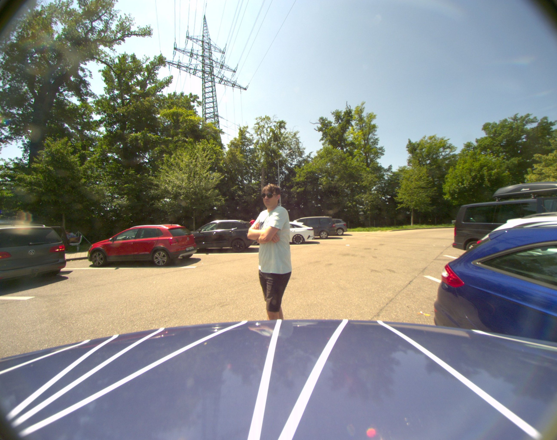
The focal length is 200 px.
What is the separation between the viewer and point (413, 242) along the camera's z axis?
12.2 metres

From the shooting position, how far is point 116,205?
1855cm

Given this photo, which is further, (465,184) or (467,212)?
(465,184)

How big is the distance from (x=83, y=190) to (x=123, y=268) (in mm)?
8419

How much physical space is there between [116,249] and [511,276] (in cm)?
936

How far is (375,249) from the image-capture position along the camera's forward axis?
9.92 metres

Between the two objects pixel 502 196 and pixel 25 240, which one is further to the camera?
pixel 502 196

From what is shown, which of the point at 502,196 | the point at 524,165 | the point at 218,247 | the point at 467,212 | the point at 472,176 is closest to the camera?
the point at 502,196

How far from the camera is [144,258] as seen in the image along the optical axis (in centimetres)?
683

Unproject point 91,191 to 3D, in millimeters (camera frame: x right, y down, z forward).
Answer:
(-12215, -1957, 12666)

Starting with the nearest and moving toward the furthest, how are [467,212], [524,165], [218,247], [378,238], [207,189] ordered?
1. [467,212]
2. [218,247]
3. [378,238]
4. [207,189]
5. [524,165]

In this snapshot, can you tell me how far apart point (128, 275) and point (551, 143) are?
2649cm

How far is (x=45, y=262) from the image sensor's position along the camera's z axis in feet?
17.9

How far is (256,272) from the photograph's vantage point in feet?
6.74

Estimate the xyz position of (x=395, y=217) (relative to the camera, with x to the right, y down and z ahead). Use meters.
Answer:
(20.11, -0.75, 33.96)

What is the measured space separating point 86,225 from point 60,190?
1365 cm

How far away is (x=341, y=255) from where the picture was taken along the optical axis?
28.4ft

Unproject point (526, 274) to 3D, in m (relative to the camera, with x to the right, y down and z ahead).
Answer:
(1.69, 0.36, 1.34)

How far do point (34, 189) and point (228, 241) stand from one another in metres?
12.0

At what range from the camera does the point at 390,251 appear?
942 cm

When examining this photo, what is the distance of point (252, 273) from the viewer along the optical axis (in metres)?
2.13

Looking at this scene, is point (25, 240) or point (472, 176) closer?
point (25, 240)

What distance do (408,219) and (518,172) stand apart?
3331 cm
